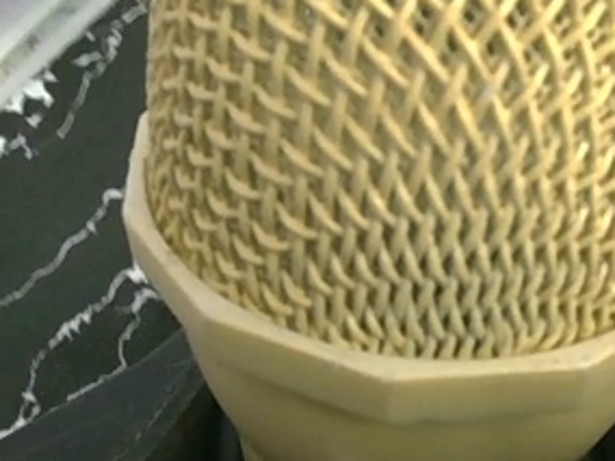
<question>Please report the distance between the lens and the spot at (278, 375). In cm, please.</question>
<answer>6.2 centimeters</answer>
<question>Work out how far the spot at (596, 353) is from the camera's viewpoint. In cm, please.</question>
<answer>5.9 centimeters</answer>
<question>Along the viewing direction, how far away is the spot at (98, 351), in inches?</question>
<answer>16.4 inches</answer>
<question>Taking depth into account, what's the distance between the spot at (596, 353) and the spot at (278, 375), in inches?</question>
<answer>0.8 inches</answer>
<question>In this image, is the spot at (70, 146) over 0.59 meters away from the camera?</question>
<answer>nope</answer>
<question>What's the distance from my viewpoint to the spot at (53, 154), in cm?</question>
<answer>43.2 centimeters</answer>
